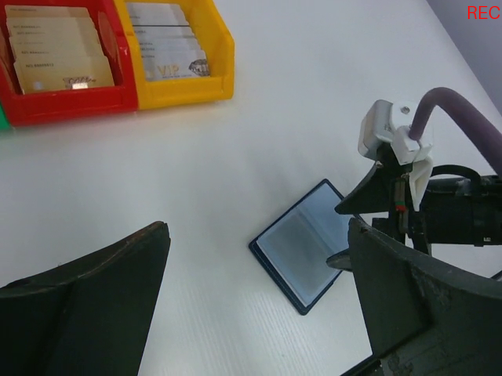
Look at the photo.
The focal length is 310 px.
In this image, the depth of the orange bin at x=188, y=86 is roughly 36.0 centimetres.
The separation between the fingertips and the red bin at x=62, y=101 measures 27.1 centimetres.
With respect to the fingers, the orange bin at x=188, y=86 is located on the left.
